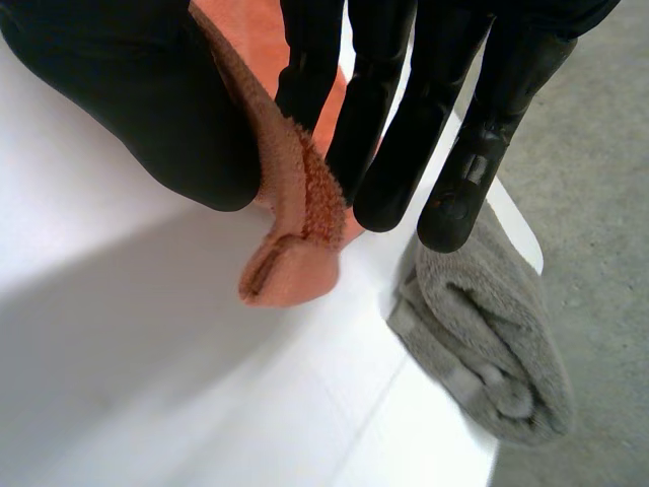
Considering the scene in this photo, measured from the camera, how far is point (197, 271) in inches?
9.27

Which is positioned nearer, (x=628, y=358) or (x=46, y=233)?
(x=46, y=233)

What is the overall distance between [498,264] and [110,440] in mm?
300

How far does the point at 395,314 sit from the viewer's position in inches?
12.48

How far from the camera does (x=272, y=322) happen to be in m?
0.26

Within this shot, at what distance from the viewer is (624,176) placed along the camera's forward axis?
1.897 ft

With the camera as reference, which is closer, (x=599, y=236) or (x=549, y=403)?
(x=549, y=403)

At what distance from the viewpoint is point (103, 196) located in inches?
8.56

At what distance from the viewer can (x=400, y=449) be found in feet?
0.92

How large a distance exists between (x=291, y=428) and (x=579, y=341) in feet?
2.25

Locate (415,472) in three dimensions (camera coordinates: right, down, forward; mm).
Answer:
(67, 165, 282)

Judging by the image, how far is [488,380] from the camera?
31.9 cm

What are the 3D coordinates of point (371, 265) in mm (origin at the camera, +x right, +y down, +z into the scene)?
(43, 21, 343)

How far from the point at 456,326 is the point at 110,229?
242 millimetres

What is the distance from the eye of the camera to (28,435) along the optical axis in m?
0.16

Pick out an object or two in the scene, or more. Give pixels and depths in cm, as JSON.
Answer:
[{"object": "folded grey cloth", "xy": [487, 336], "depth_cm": 30.2}]

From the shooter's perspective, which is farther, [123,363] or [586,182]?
[586,182]

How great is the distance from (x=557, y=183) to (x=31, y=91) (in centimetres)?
67.5
